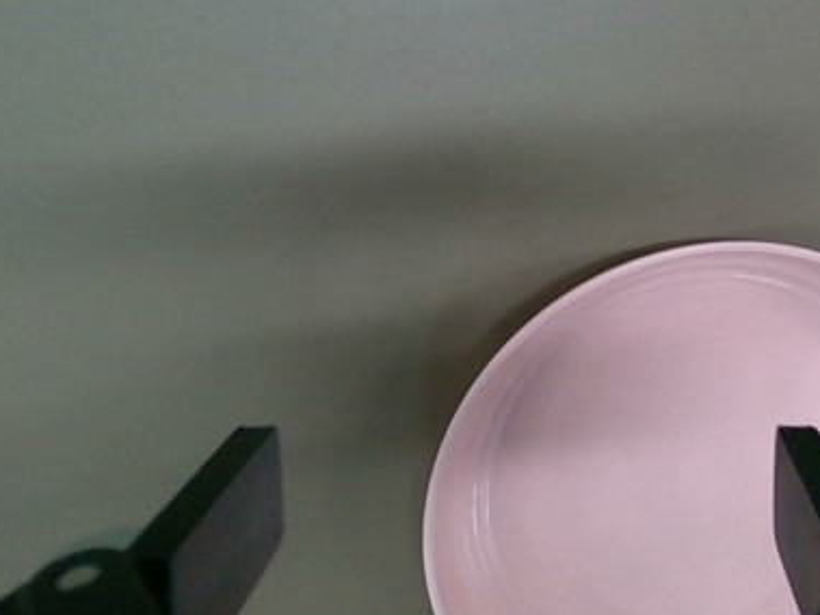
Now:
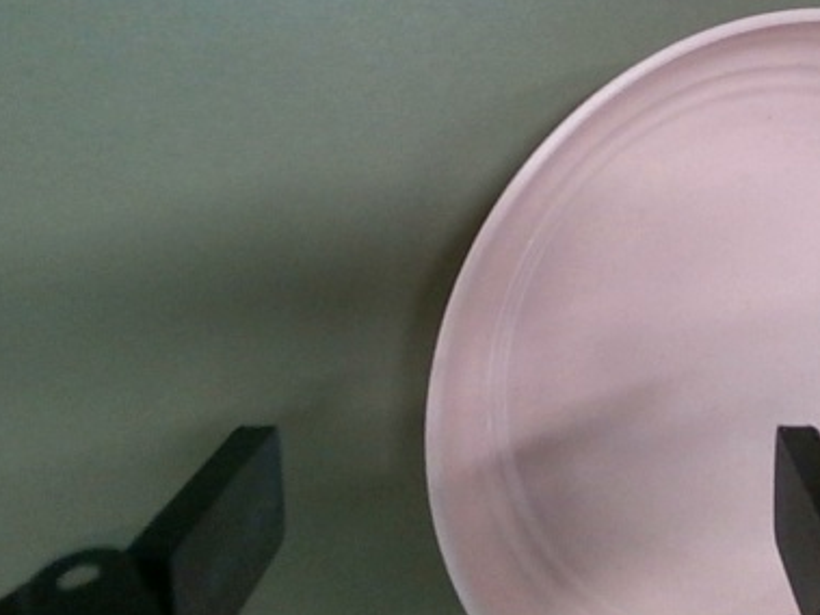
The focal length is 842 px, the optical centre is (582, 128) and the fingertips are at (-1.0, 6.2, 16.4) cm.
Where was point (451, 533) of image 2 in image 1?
[436, 576]
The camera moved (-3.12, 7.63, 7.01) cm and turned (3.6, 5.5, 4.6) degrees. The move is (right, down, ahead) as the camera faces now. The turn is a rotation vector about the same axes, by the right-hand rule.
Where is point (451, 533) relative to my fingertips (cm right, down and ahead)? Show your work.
Same point in image 1: (436, 576)
Lens distortion: small
Corrected for the turn = (436, 576) rotated by (-3.6, -5.5, -4.6) degrees = (385, 671)
Disparity in y = 671 − 533 = 138 px
Pixels from centre = 671 − 128 = 543 px
Depth = (focal length × move down − pixels from centre × move ahead) ÷ disparity = (842 × 7.63 − 543 × 7.01) ÷ 138 = (6424.46 − 3806.43) ÷ 138 = 2618.03 ÷ 138 = 19.0 cm
Right of the camera = (x − centre x) × depth ÷ focal length = (451 − 582) × 19.0 ÷ 842 = -3.0 cm
Down from the camera = (y − centre y) × depth ÷ focal length = (533 − 128) × 19.0 ÷ 842 = 9.1 cm
Offset = (right, down, depth) − fingertips = (-3.0, 9.1, 19.0) − (-1.0, 6.2, 16.4) = (-2.0, 2.9, 2.6) cm
If I closed now, would that point be between the fingertips? no
